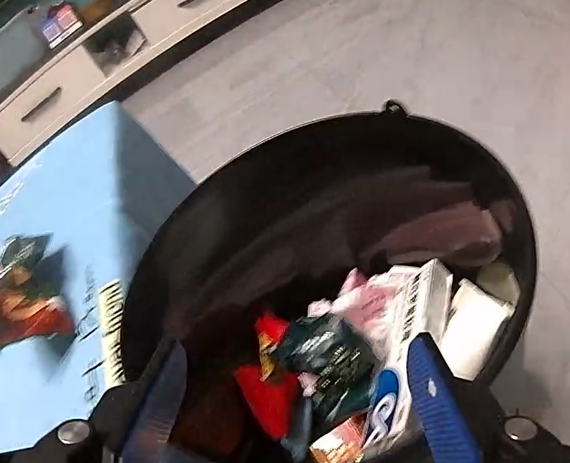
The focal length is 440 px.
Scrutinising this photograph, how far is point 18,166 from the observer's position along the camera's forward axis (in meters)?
1.760

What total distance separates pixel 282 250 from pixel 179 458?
0.598ft

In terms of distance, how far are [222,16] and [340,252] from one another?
5.679ft

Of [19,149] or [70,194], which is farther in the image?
[19,149]

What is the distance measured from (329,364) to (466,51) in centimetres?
100.1

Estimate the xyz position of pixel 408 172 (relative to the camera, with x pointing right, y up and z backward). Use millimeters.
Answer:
(74, 36, -260)

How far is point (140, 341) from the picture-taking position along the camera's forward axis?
237mm

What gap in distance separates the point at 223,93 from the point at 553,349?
122.5cm

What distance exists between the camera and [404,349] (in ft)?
0.831

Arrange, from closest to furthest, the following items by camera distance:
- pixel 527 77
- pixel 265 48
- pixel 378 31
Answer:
pixel 527 77 < pixel 378 31 < pixel 265 48

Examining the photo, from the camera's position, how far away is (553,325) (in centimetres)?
51.3

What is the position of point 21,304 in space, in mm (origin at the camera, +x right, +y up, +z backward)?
(-180, -49, -262)

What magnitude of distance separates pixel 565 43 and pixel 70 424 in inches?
45.76

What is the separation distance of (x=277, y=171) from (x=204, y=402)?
6.20 inches

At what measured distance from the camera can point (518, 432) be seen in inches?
2.76

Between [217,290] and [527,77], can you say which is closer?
[217,290]

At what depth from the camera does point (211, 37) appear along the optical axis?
178.7 centimetres

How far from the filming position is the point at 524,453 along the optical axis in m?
0.065

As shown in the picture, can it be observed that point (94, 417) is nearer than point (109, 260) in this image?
Yes

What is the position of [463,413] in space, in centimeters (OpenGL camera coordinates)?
(3.6, -3.7, -7.9)

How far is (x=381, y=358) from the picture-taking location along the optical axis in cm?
26.6

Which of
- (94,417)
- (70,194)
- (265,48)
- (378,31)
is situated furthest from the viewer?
(265,48)

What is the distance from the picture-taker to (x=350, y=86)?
109.5 cm
